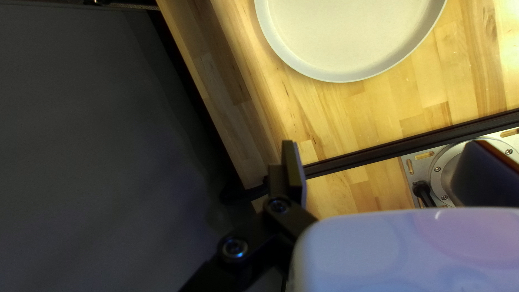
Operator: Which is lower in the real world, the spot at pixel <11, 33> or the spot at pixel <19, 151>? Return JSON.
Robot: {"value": "spot at pixel <11, 33>"}
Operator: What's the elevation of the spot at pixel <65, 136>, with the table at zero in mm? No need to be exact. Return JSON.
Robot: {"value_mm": 182}
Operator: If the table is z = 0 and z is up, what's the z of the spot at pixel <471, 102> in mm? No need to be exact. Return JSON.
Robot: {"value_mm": 0}
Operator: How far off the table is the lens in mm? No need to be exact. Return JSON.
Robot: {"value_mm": 465}
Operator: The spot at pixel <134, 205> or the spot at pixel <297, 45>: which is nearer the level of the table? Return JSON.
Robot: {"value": "spot at pixel <297, 45>"}
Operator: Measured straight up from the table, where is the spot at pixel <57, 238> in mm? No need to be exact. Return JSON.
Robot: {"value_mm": 263}
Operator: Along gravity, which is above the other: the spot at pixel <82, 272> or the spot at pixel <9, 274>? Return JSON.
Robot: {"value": "spot at pixel <9, 274>"}
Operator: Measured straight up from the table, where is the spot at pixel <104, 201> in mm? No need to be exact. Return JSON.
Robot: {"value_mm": 188}
